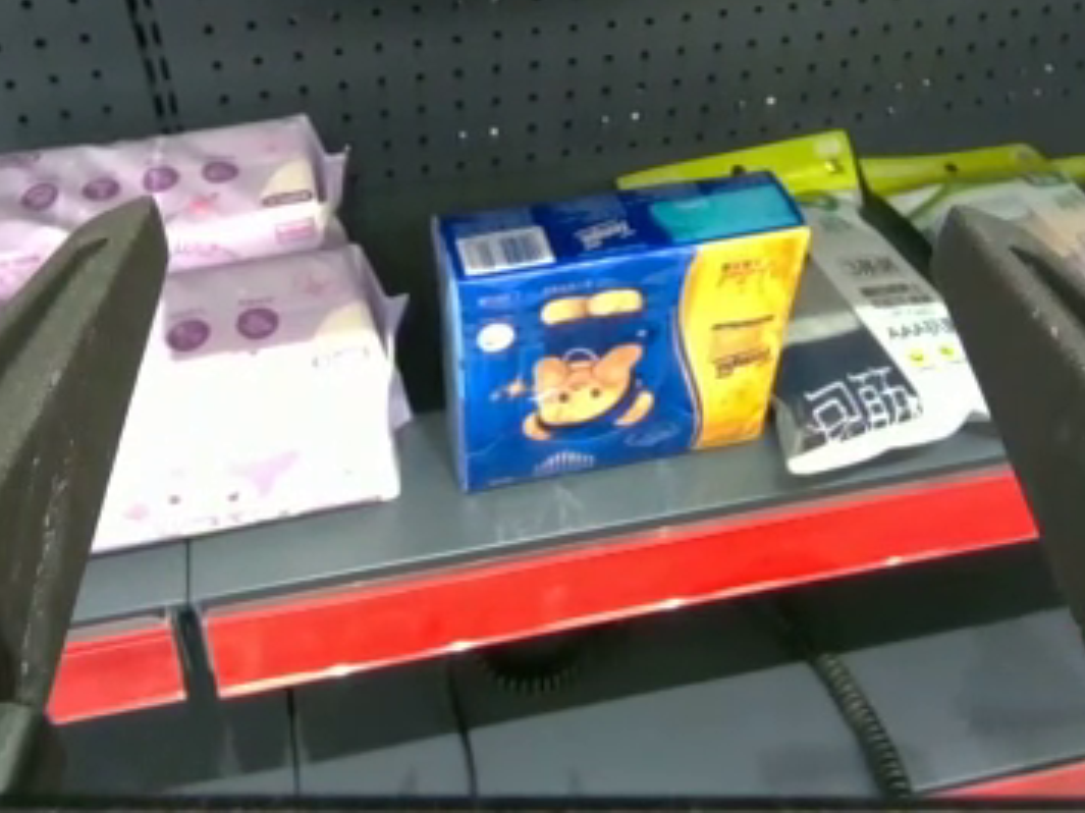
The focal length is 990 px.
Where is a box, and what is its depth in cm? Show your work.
Position in the image: (615, 291)
Edge pixels: (448, 355), (789, 303)
Apparent span = sqrt((789 - 448)^2 + (355 - 303)^2) = 345 px
True span: about 16.1 cm
Distance = focal length * true span / apparent span = 990 * 16.1 / 345 = 46.2 cm
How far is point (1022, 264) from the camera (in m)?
0.109
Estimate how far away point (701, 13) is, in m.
0.624
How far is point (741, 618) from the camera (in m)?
0.860
